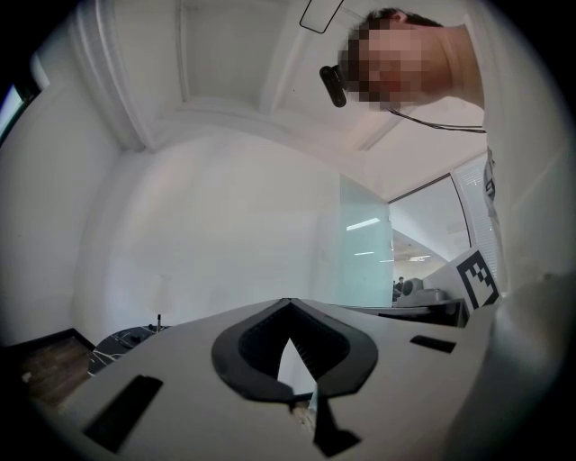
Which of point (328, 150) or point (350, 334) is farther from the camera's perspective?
point (328, 150)

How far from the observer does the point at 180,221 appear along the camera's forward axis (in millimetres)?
872

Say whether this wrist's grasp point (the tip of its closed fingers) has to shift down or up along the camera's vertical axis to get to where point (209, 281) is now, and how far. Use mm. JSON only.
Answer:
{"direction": "down", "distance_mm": 298}

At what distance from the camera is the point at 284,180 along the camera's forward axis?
48.45 inches

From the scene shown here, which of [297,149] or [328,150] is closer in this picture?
[297,149]

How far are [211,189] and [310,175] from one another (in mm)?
946

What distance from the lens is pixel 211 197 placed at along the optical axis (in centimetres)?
99.0

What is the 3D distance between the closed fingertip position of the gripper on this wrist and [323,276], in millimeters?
1112

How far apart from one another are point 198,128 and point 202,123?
97mm

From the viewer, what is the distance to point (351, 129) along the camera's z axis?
1813 millimetres

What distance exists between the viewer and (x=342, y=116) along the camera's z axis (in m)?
1.658

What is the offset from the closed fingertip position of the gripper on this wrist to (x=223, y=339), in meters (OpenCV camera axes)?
(-0.042, 0.003, -0.054)

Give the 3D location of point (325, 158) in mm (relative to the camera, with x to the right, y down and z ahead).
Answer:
(510, -1005, 1705)

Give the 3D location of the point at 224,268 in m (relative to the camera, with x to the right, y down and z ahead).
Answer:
(-0.458, 0.267, 0.906)

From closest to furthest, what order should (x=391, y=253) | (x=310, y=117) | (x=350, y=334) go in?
(x=350, y=334) → (x=391, y=253) → (x=310, y=117)

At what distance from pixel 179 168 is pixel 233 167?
0.495m

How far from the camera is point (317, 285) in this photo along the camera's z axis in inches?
42.94

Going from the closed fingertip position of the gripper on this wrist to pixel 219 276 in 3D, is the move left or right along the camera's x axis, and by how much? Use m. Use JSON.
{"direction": "left", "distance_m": 0.500}

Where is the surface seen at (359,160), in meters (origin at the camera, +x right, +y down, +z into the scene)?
(1.203, -1.202, 1.988)

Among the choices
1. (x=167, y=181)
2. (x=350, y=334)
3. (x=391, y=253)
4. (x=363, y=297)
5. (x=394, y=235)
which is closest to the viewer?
(x=350, y=334)

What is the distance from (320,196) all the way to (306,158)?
18.83 inches

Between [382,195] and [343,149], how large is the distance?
96.7 centimetres

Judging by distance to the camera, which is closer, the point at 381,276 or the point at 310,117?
the point at 381,276

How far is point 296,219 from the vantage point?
3.851 feet

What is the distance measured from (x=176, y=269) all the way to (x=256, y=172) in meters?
1.030

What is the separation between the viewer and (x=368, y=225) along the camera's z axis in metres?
1.391

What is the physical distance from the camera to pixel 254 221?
3.462ft
